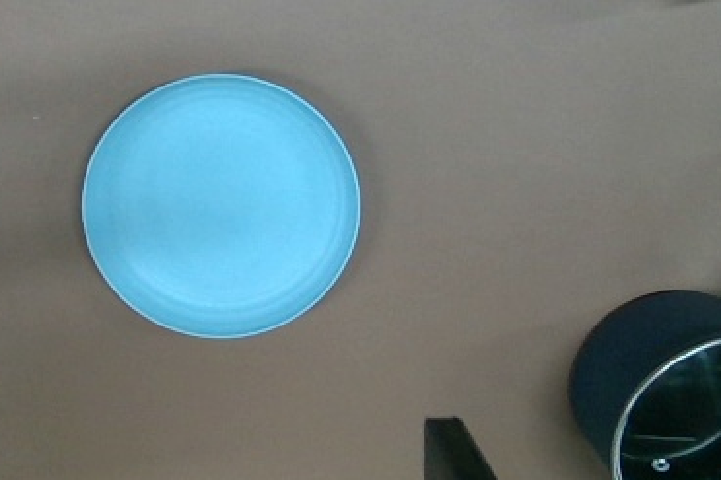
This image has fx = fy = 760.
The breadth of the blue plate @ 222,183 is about 20.3cm.
